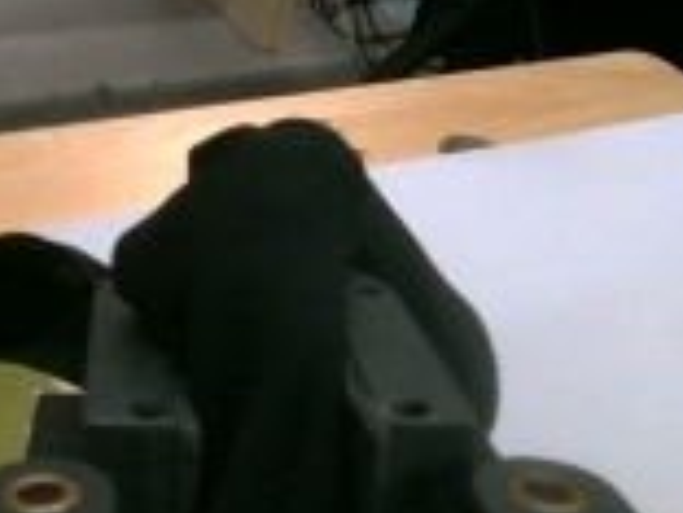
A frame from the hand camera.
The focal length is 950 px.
the black garment at (282, 418) z-depth: 3.2 in
depth order pixel (466, 234) vs pixel (24, 98) - farther: Pixel (24, 98)
pixel (146, 46)/pixel (85, 199) closer to camera: Pixel (85, 199)
lens-to-pixel (457, 269) distance: 18.3 in
